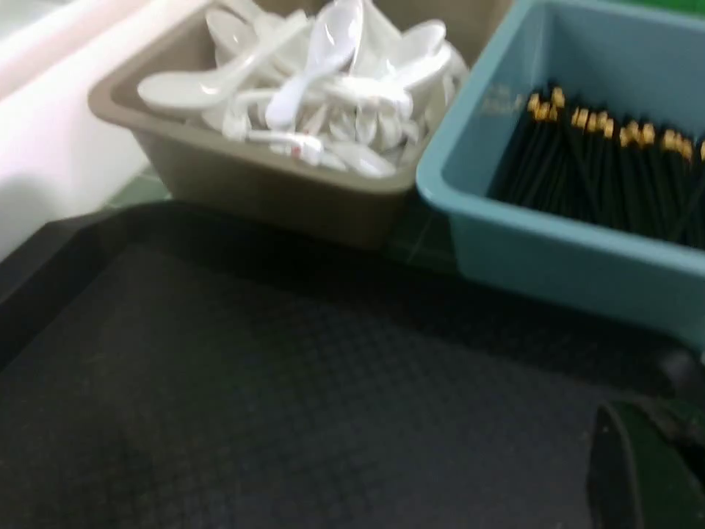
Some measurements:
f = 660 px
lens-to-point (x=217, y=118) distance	44.5 cm
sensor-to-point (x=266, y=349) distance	40.0 cm
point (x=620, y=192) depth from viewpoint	49.3 cm
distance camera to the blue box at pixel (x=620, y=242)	32.8 cm
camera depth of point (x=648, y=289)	35.3 cm
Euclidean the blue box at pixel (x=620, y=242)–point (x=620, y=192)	18.3 cm
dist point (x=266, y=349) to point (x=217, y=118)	15.7 cm
